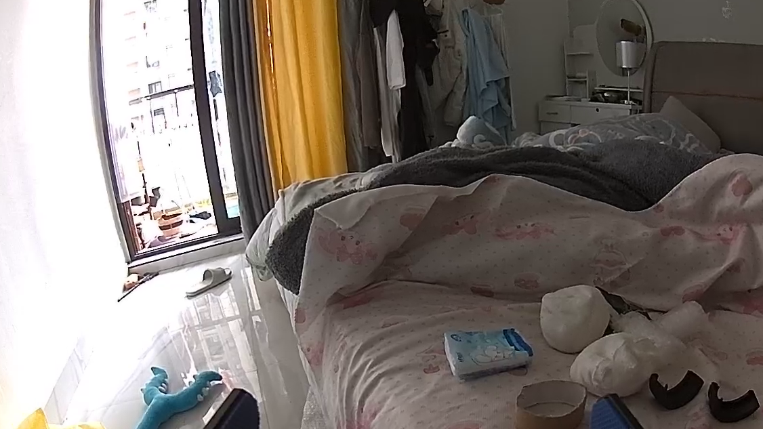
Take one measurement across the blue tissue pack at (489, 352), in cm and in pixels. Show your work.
Actual span ~ 7.8 cm
Endpoints: (446, 356), (532, 350)
Span in pixels = sqrt((532 - 446)**2 + (356 - 350)**2) = 86 px
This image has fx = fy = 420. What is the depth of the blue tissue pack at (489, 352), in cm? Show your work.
Depth = focal length * actual span / span in pixels = 420 * 7.8 / 86 = 38.1 cm
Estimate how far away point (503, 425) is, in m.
0.298
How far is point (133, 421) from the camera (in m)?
0.910
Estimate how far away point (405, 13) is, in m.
1.699
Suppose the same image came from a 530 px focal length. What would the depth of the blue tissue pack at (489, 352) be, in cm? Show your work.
Depth = focal length * actual span / span in pixels = 530 * 7.8 / 86 = 48.1 cm
